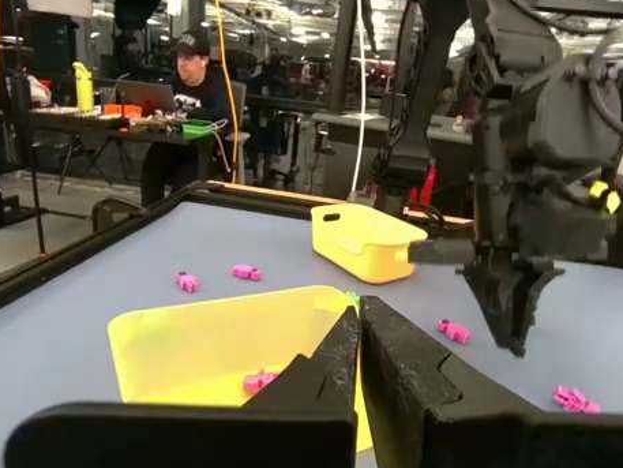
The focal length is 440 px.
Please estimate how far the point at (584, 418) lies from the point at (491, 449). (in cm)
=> 1.1 cm
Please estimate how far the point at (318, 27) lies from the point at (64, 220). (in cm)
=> 237.7 cm
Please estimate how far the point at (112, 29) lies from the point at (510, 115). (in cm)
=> 374.0 cm
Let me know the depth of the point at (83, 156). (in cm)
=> 344.6 cm
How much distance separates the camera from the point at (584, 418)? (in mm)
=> 35 mm
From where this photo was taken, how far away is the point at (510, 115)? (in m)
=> 0.341 m
